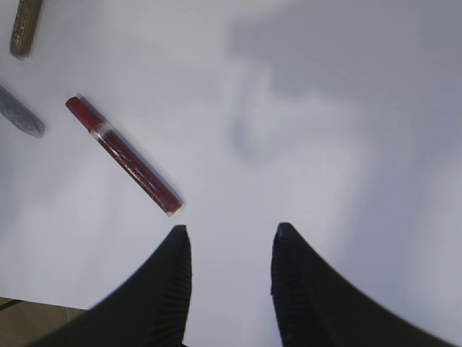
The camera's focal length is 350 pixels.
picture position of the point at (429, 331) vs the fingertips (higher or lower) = lower
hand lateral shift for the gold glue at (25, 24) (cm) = left 16.8
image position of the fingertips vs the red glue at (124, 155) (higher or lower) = lower
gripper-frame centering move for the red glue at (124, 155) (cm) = left 8.4, then down 4.6
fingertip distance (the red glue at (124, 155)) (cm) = 19.9
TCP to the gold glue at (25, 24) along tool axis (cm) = 22.7
